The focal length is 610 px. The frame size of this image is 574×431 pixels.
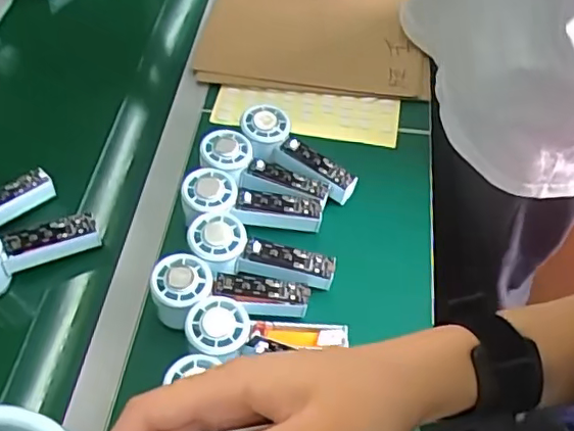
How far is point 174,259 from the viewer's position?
0.572 m

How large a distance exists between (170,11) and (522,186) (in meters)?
0.986

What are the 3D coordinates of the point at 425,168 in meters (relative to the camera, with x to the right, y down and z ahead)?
(0.170, -0.058, 0.742)

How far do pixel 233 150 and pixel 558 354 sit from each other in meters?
0.429

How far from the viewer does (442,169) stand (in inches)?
29.35

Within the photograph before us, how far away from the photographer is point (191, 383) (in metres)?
0.239

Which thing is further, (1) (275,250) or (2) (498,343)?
(1) (275,250)

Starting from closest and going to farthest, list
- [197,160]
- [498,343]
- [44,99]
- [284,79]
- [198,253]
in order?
[498,343]
[198,253]
[197,160]
[284,79]
[44,99]

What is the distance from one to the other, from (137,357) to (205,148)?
228 millimetres

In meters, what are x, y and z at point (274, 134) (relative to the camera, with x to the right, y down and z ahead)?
(-0.014, -0.090, 0.671)

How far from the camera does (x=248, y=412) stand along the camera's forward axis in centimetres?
23.6

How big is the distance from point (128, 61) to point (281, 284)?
26.92 inches

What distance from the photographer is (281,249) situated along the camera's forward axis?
597 millimetres

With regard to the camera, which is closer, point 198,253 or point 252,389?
point 252,389

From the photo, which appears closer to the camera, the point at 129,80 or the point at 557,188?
the point at 557,188

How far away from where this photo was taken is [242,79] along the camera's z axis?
0.783m

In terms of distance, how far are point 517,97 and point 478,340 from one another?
16.97 inches

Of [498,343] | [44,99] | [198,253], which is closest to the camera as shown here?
[498,343]

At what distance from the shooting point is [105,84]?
3.639 feet

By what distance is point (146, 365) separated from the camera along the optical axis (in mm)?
604

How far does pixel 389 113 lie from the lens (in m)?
0.766

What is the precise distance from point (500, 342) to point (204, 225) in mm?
375

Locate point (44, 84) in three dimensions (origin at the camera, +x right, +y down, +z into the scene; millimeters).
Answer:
(-436, -236, 1088)
